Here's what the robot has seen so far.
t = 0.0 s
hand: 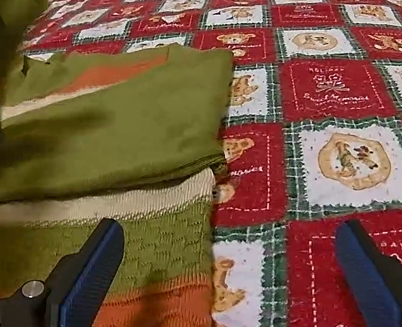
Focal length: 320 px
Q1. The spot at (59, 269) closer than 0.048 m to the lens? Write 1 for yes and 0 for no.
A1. 0

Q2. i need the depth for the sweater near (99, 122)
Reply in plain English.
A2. 0.248 m, roughly.

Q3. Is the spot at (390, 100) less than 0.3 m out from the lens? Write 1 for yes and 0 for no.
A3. 1

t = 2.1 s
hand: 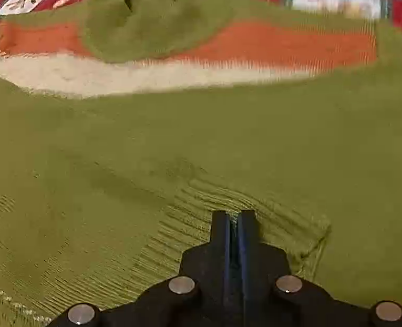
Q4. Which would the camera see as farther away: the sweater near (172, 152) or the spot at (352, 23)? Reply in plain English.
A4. The spot at (352, 23).

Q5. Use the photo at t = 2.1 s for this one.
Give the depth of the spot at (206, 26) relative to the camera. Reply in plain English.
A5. It's 0.214 m away.

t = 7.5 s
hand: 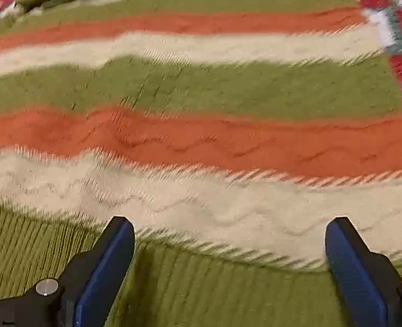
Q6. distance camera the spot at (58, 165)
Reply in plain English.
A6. 0.173 m.

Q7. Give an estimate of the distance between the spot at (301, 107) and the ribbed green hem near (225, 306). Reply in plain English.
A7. Somewhere around 0.108 m.

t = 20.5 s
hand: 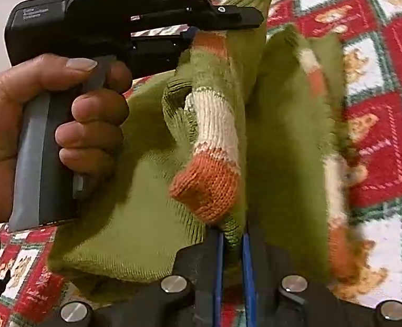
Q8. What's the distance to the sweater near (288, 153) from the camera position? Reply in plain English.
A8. 0.177 m, roughly.

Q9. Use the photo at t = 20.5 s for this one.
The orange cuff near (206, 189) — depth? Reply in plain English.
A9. About 0.107 m from the camera.

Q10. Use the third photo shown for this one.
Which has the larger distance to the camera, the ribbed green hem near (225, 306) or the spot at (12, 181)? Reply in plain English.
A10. The spot at (12, 181) sits farther back.

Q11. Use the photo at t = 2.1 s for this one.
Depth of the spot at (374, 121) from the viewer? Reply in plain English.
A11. Close to 0.141 m.

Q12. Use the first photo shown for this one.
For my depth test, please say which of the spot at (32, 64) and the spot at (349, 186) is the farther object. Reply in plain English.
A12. the spot at (32, 64)

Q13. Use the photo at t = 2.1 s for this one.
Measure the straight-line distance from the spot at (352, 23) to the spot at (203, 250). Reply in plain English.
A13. It's about 0.182 m.

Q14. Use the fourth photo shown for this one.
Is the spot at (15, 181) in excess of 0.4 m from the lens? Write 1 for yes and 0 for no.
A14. 0

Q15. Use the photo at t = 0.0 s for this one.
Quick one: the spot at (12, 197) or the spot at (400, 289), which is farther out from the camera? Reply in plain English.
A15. The spot at (12, 197), it's more distant.

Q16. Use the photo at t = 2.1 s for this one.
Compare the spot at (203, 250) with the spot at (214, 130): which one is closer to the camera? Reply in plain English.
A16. Should be the spot at (203, 250).

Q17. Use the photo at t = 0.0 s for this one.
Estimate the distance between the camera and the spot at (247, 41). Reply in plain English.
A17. Maybe 0.345 m.

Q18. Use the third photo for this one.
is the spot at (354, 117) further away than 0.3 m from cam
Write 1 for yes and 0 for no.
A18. 0

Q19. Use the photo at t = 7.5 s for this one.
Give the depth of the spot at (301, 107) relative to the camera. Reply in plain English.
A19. About 0.167 m.

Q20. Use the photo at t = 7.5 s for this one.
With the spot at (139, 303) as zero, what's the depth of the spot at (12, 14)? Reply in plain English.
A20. The spot at (12, 14) sits 0.206 m further back.

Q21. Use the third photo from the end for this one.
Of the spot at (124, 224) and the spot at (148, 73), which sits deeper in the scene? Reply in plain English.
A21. Probably the spot at (148, 73).

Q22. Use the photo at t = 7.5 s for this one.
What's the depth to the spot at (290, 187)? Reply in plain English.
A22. Looks like 0.142 m.

